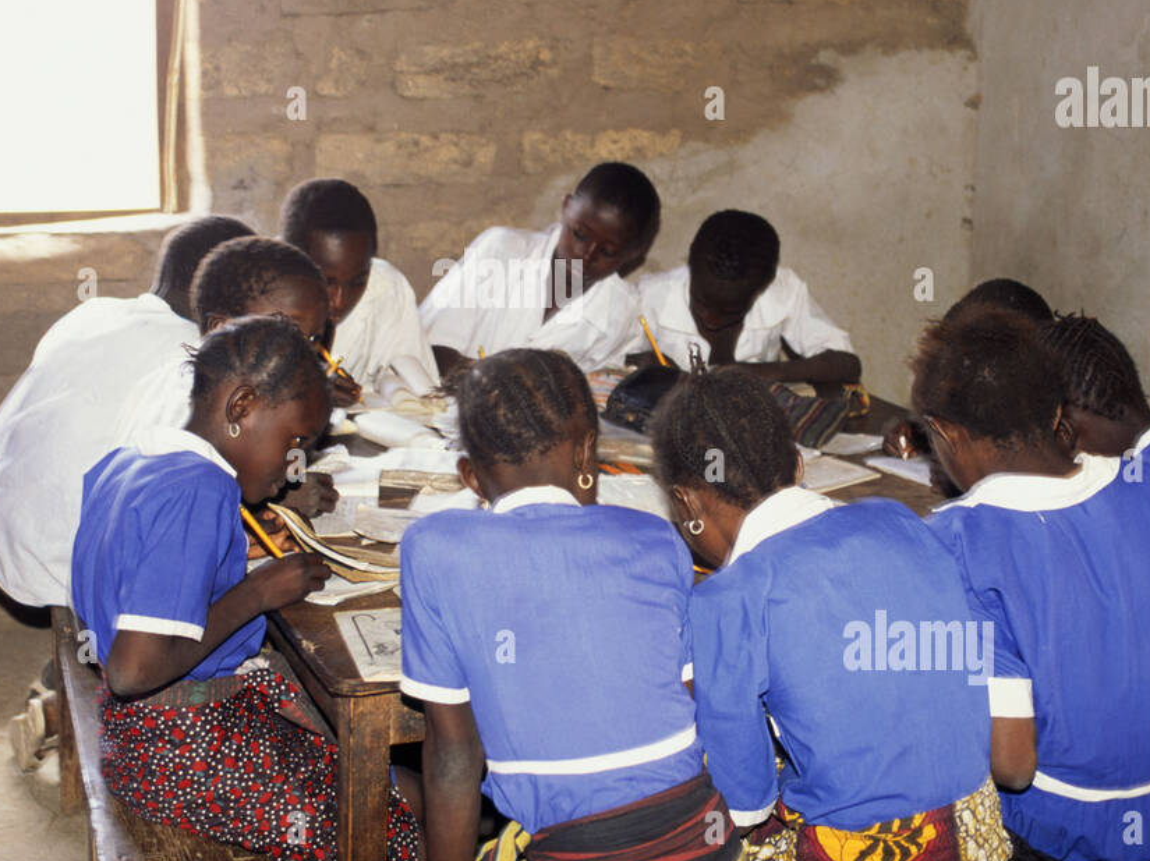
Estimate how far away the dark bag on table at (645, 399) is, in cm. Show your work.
Opposite edges: (661, 364), (617, 426)
Real span ≈ 17.5 cm
Apparent span = √((661 - 617)² + (426 - 364)²) = 76 px
Focal length ≈ 1430 px
Distance = focal length · real span / apparent span = 1430 · 17.5 / 76 = 329.3 cm
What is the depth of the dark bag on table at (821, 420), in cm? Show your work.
Opposite edges: (775, 397), (870, 401)
Real span ≈ 21.5 cm
Apparent span = √((870 - 775)² + (401 - 397)²) = 95 px
Distance = focal length · real span / apparent span = 1430 · 21.5 / 95 = 323.6 cm
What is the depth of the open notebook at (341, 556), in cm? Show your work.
Opposite edges: (267, 506), (398, 578)
Real span ≈ 25.0 cm
Apparent span = √((398 - 267)² + (578 - 506)²) = 149 px
Distance = focal length · real span / apparent span = 1430 · 25.0 / 149 = 239.9 cm
